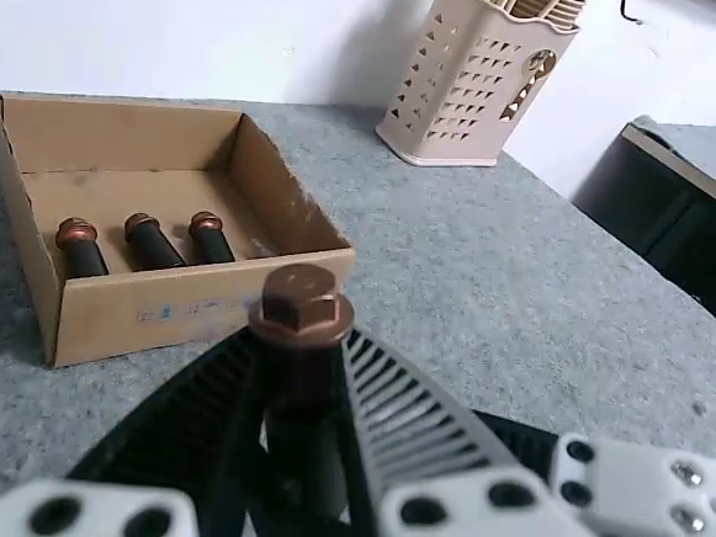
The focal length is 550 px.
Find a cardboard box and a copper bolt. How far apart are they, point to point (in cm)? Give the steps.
Cardboard box: pixel (97, 160), depth ≈ 36.5 cm
Copper bolt: pixel (301, 312), depth ≈ 11.5 cm
Offset in the image plane ≈ 15.8 cm
Depth offset = 36.5 - 11.5 = 25.0 cm
Straight-line distance = √(offset in the image plane² + depth offset²) = √(15.8² + 25.0²) = 29.6 cm
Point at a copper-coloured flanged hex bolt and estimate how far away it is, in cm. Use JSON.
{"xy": [77, 235], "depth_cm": 29.6}
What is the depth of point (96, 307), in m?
0.236
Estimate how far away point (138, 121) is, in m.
0.361
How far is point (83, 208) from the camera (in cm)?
34.1
